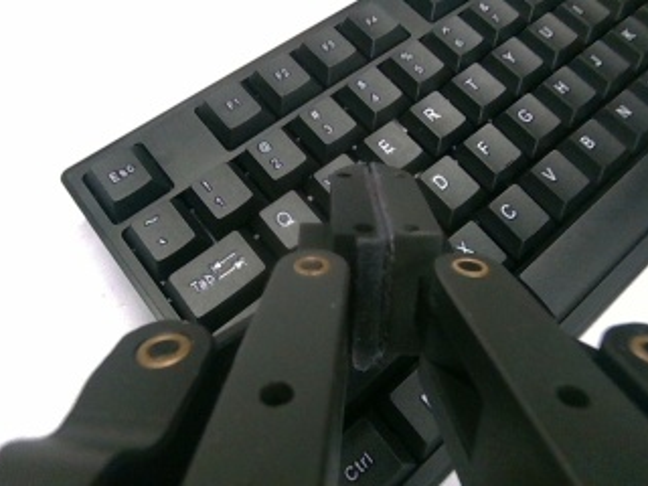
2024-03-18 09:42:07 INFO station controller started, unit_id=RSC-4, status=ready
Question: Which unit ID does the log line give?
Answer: RSC-4

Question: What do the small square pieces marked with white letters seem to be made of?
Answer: They seem to be made of black plastic.

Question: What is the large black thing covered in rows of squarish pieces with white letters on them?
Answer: It is a computer keyboard.

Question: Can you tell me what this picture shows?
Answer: A black gripper with its fingers close together is held over a black computer keyboard on a white surface.

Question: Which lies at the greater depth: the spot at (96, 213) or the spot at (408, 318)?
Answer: Farther: the spot at (96, 213)

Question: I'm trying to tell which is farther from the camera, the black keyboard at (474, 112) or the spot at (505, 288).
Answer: The black keyboard at (474, 112) is further.

